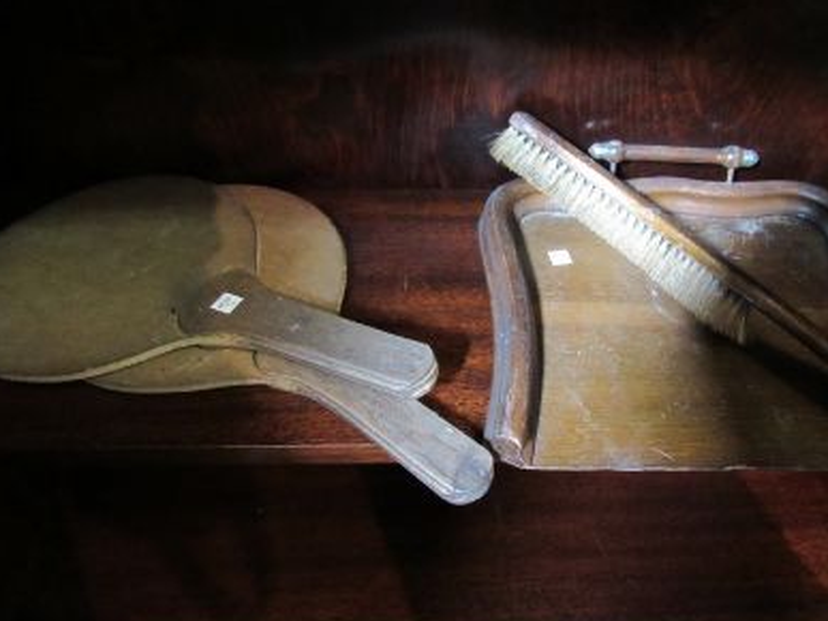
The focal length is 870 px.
Straight-line distance, the brush at <687, 260> to the paddle handle at <304, 335>: 22.2 cm.
Between the paddle handle at <304, 335> and the white bristle of brush at <625, 234>, the one that lies farther from the camera is the white bristle of brush.
Based on the photo, the length of the paddle handle at <304, 335> is estimated at 12.9 cm.
Measured along its longest side, the white bristle of brush at <625, 234> is about 18.5 cm.
